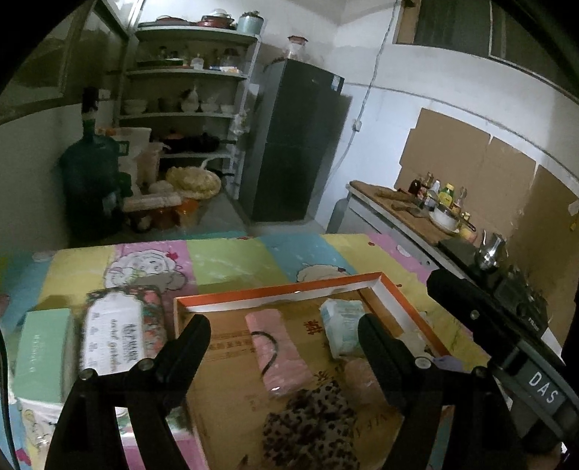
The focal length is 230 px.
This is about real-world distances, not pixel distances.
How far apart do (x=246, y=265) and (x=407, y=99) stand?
1731mm

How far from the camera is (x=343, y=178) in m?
2.024

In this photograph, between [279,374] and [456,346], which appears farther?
[456,346]

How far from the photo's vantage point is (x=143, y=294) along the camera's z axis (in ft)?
0.571

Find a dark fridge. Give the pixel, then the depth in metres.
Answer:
(296,144), 1.811 metres

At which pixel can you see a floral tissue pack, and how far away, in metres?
(117, 330), 0.130 metres

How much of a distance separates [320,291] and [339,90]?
188.3 cm

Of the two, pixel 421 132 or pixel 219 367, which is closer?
pixel 219 367

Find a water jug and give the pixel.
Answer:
(91, 174)

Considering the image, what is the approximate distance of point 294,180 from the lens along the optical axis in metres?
2.032

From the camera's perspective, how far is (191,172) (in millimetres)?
1069

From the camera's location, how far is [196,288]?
0.269m

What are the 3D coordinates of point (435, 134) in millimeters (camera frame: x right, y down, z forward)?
(954, -686, 1177)

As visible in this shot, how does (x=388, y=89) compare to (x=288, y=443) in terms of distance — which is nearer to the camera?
(x=288, y=443)

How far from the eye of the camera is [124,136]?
2.733 feet

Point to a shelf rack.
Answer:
(187, 115)

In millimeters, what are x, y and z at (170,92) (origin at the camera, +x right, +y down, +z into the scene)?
(-962, -1201, 1428)

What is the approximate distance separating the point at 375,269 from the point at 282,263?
18.0 cm

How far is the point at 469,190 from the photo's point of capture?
1.031 metres

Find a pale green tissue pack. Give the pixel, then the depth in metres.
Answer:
(342,327), 0.227 metres

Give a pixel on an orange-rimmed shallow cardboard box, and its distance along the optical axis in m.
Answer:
[404,304], 0.294 m

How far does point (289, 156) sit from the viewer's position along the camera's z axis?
1.855m

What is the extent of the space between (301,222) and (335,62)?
5.925 ft
